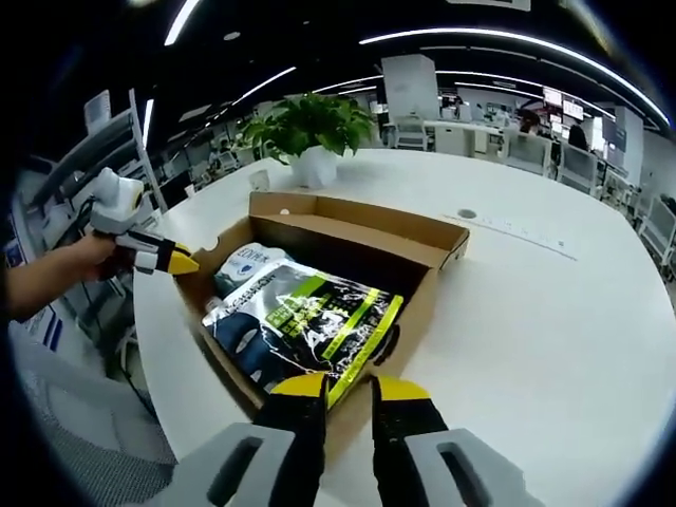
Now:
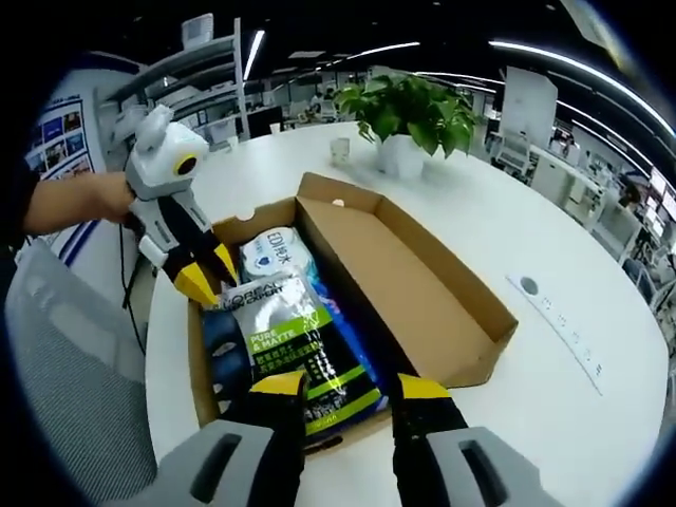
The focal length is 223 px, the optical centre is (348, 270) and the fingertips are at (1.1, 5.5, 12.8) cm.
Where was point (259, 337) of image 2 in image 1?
[275, 313]
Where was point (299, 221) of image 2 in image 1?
[259, 234]
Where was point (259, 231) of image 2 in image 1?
[228, 254]
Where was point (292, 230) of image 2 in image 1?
[256, 243]
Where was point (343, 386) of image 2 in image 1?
[359, 322]
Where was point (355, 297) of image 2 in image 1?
[333, 261]
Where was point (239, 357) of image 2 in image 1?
[264, 337]
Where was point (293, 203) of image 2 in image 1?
[248, 221]
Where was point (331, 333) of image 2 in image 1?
[333, 285]
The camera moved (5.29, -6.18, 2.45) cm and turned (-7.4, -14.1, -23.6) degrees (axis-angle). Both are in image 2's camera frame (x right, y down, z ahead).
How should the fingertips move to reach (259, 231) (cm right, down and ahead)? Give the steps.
Match in image 1: (228, 254)
Lens distortion: too large to triangulate
Estimated depth ≈ 30.5 cm
Right of the camera ≈ -13.1 cm
Down from the camera ≈ -5.7 cm
Offset = (right, down, depth) - fingertips = (-13.1, -5.7, 30.5) - (1.1, 5.5, 12.8) = (-14.2, -11.2, 17.7) cm
Between the fingers? no
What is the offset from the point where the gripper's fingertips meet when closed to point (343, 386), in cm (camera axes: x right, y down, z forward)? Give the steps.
Match in image 1: (359, 322)
Lens distortion: too large to triangulate
Estimated depth ≈ 14.4 cm
Right of the camera ≈ -0.4 cm
Down from the camera ≈ 8.2 cm
Offset = (right, down, depth) - fingertips = (-0.4, 8.2, 14.4) - (1.1, 5.5, 12.8) = (-1.5, 2.7, 1.6) cm
Between the fingers? no
